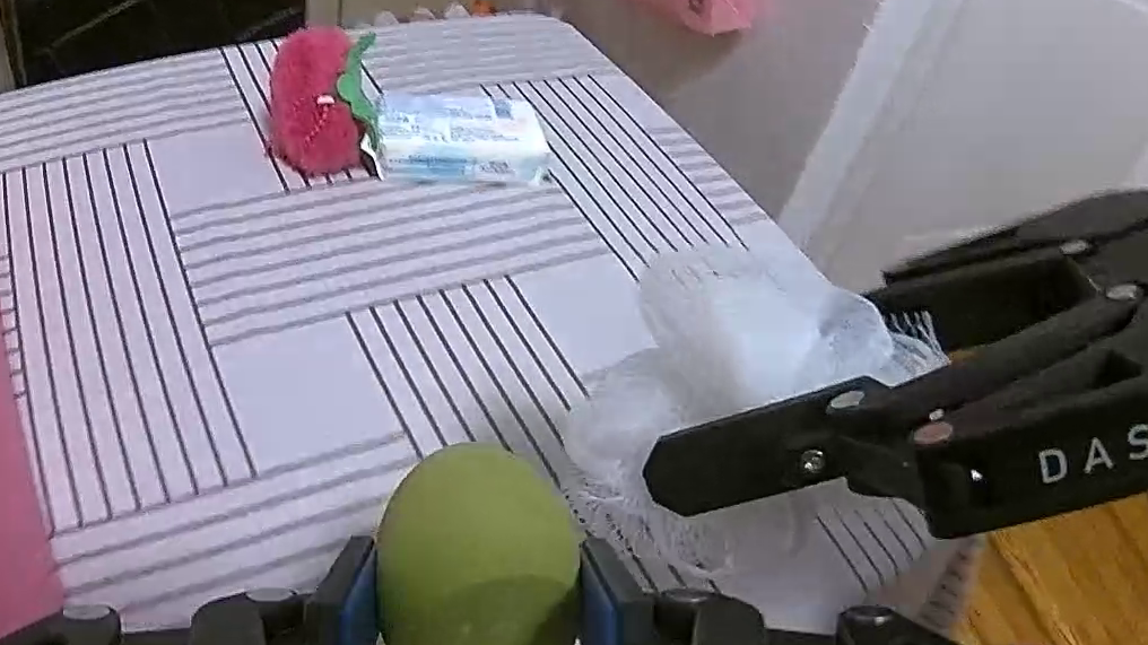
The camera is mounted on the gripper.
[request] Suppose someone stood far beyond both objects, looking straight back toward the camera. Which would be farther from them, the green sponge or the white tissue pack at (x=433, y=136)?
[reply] The green sponge.
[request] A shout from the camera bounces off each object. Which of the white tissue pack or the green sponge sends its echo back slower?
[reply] The white tissue pack.
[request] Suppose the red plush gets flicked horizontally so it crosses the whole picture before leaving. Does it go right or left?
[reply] Right.
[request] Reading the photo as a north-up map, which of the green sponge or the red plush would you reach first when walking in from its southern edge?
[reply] The green sponge.
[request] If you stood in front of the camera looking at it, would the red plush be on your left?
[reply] No.
